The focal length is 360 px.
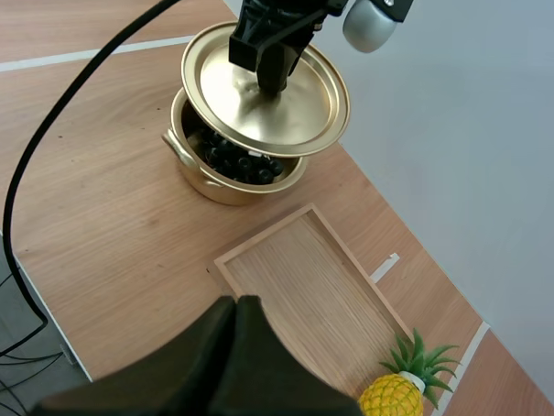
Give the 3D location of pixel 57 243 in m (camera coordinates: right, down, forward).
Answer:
(-0.207, 0.033, 0.332)

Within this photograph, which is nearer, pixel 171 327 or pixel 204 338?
pixel 204 338

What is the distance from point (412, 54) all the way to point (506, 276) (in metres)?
0.317

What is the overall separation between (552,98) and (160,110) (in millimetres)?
443

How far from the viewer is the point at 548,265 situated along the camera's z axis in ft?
1.405

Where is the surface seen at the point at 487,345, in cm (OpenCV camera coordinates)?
(30.2, 19.8, 50.0)

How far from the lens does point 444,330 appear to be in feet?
1.579

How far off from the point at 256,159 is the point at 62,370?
0.815m

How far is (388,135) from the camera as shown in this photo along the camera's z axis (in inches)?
20.07

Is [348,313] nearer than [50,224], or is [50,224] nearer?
[50,224]

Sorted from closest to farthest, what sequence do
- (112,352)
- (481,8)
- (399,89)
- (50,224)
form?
(112,352) → (50,224) → (481,8) → (399,89)

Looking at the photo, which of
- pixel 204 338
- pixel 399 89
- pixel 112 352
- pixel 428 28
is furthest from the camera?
pixel 399 89

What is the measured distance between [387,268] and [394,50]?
0.949 feet

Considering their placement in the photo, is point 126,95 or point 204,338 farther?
point 126,95

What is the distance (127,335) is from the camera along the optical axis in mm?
321

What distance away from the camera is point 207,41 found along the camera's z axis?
33.7 centimetres

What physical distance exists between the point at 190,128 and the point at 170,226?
0.114 metres

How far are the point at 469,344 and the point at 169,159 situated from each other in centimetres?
47.3

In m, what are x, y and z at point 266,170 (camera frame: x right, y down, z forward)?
(-0.012, -0.042, 0.403)

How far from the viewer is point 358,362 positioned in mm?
394

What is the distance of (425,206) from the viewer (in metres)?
0.513

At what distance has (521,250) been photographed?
443 millimetres

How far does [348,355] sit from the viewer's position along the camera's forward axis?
393 mm
